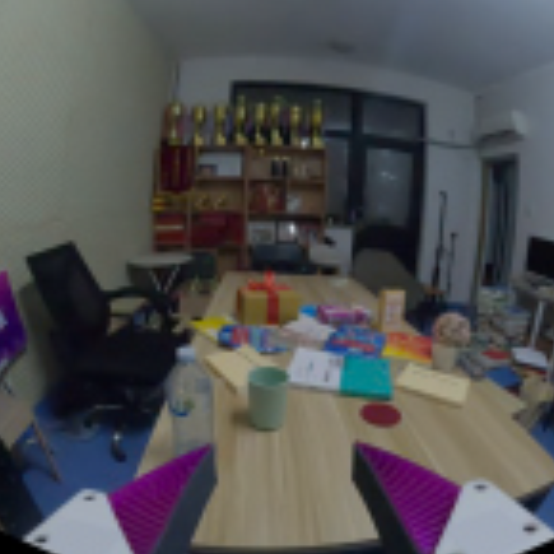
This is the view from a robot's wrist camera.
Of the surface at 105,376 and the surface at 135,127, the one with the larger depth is the surface at 135,127.
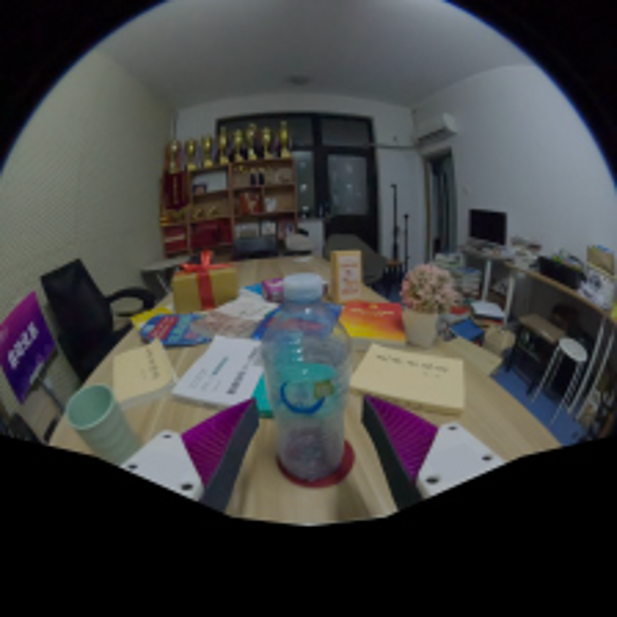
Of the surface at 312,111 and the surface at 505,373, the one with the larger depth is the surface at 312,111.
